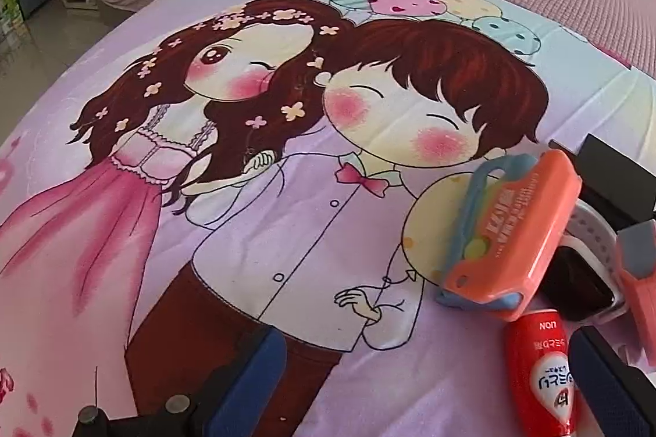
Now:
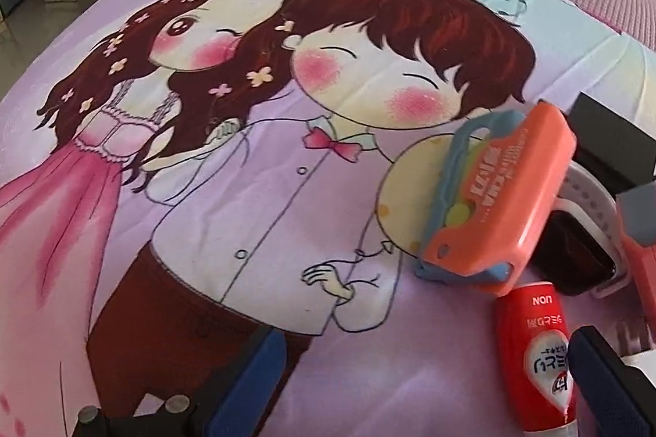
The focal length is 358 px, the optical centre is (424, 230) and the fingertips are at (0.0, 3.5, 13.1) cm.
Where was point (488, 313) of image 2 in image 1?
[499, 336]
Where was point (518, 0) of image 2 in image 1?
[533, 39]
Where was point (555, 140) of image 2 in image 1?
[563, 184]
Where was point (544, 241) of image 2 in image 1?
[550, 273]
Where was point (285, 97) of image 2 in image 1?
[317, 133]
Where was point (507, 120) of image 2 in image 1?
[520, 163]
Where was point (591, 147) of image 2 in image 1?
[596, 187]
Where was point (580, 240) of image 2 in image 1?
[583, 272]
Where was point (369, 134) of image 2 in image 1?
[396, 171]
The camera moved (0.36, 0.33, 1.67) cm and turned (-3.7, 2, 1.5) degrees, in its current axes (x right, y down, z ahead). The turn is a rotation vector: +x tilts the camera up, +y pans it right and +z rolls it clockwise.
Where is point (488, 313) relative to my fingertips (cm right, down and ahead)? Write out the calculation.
Same point in image 1: (499, 336)
Lens distortion: small
Without the rotation = (499, 336) rotated by (3.7, -2, -1.5) degrees = (487, 309)
Parallax in y = 309 - 313 = -4 px, too small to triangulate
Estimated depth ≈ 13.1 cm
Right of the camera = (x - centre x) · depth / focal length = (488 - 424) · 13.1 / 358 = 2.3 cm
Down from the camera = (y - centre y) · depth / focal length = (313 - 230) · 13.1 / 358 = 3.0 cm
Offset = (right, down, depth) - fingertips = (2.3, 3.0, 13.1) - (0.0, 3.5, 13.1) = (2.3, -0.5, 0.0) cm
Is that point where the fingertips would close? maybe
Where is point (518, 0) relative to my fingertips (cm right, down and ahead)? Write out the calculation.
Same point in image 1: (533, 39)
Lens distortion: too large to triangulate
Estimated depth ≈ 23.0 cm
Right of the camera ≈ 7.3 cm
Down from the camera ≈ -17.9 cm
Offset = (right, down, depth) - fingertips = (7.3, -17.9, 23.0) - (0.0, 3.5, 13.1) = (7.3, -21.4, 9.9) cm
Is that point where the fingertips would close? no
